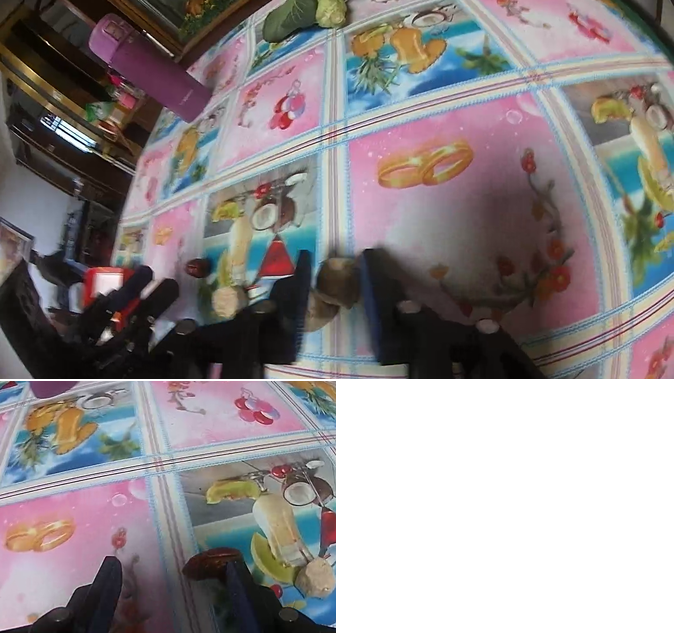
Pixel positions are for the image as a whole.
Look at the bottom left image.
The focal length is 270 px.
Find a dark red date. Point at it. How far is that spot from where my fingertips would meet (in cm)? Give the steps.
Where the fingertips would meet: pixel (173, 563), depth ≈ 13.1 cm
Dark red date: pixel (212, 568), depth ≈ 13.4 cm
Ahead = object depth − fingertip depth = 13.4 − 13.1 = 0.3 cm
Right of the fingertips ≈ 2.0 cm
Down from the fingertips ≈ 0.4 cm
Straight-line distance = √(ahead² + right² + down²) = √(0.3² + 2.0² + 0.4²) = 2.1 cm
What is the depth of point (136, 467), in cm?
19.2
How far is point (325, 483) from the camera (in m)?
0.175
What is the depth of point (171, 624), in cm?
12.5
